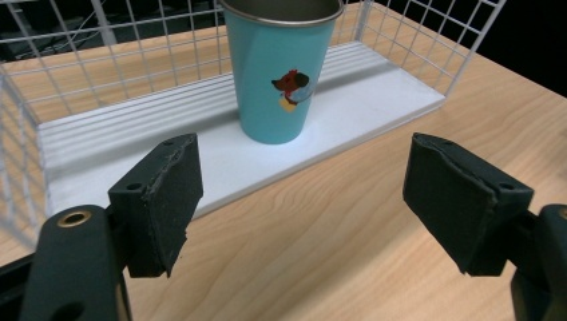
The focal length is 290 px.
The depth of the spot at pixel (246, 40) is 7.8 inches.
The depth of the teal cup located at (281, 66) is 8.1 inches.
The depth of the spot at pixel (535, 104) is 15.0 inches.
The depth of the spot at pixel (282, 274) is 7.9 inches.
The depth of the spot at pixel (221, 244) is 8.3 inches.
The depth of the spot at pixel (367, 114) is 12.8 inches.
